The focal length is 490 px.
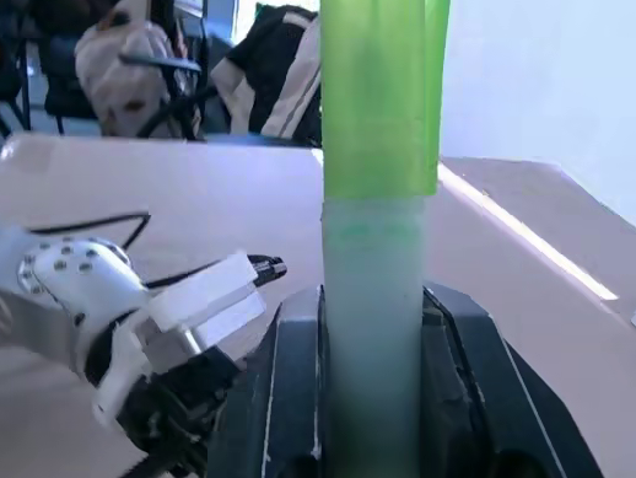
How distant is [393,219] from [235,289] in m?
0.128

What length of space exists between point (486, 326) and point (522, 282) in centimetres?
48.1

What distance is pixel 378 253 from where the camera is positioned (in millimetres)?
73

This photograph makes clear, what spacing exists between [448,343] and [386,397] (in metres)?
0.013

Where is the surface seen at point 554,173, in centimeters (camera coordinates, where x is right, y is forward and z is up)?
(39.8, 81.4, 10.9)

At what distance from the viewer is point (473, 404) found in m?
0.062

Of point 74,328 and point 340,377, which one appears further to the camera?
point 74,328

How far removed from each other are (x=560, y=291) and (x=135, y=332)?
460mm

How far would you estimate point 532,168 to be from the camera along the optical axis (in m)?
0.810

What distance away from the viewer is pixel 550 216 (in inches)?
26.44

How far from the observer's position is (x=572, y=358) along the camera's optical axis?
42.7cm

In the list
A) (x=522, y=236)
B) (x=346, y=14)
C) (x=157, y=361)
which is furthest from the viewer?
(x=522, y=236)

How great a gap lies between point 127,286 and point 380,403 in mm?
207

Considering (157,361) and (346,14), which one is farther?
(157,361)

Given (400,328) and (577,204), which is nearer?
(400,328)

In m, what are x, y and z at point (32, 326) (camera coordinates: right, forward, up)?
(-0.146, 0.244, -0.045)

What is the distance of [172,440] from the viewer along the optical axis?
0.690 feet

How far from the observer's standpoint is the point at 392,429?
0.238ft

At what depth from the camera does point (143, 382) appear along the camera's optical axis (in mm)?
205

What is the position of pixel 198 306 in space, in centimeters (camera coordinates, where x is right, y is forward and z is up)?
(-4.6, 18.4, -2.6)

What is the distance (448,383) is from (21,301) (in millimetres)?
238

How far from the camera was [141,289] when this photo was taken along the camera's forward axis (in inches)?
10.01

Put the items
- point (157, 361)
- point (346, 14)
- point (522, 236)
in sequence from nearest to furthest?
point (346, 14), point (157, 361), point (522, 236)
